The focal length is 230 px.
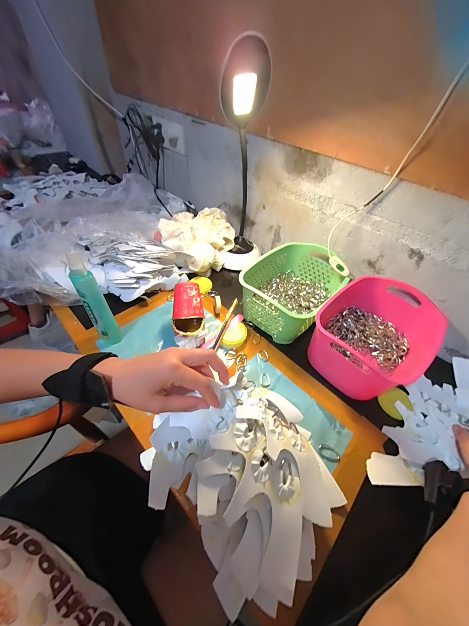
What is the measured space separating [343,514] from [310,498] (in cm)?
11.7

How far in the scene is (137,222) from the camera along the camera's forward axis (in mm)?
744

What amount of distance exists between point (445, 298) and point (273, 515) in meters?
0.544

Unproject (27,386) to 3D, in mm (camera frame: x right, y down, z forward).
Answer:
(-246, 88, 276)

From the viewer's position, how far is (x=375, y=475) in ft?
1.254

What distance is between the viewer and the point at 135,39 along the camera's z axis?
524 mm

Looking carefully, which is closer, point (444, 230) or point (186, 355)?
point (186, 355)

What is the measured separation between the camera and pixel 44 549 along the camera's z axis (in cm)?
23.2

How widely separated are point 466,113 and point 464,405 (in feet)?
1.701

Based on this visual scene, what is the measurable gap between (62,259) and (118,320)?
201mm

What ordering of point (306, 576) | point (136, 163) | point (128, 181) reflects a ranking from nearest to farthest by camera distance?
point (306, 576)
point (128, 181)
point (136, 163)

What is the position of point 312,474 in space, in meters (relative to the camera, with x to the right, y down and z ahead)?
(0.102, 0.210, 0.302)

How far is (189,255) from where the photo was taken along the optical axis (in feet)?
2.091

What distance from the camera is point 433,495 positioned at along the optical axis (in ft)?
1.090

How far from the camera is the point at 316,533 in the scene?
0.322 m

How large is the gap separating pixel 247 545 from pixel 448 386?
20.10 inches

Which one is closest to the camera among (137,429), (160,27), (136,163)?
(137,429)

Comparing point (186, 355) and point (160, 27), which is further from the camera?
point (160, 27)

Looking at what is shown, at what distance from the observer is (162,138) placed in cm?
82.3

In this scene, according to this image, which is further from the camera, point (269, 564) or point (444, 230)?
point (444, 230)

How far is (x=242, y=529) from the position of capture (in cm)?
27.2

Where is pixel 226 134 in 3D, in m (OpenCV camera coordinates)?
(-0.022, -0.505, 0.659)

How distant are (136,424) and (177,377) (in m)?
0.219
